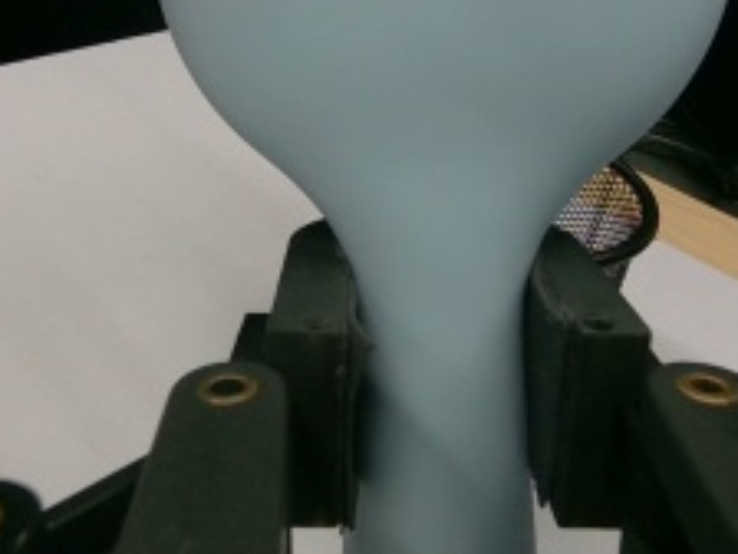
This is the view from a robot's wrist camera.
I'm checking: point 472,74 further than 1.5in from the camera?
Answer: Yes.
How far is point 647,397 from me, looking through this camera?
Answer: 2.9in.
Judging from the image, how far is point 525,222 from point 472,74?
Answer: 0.8in.
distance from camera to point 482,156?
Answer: 3.3in.
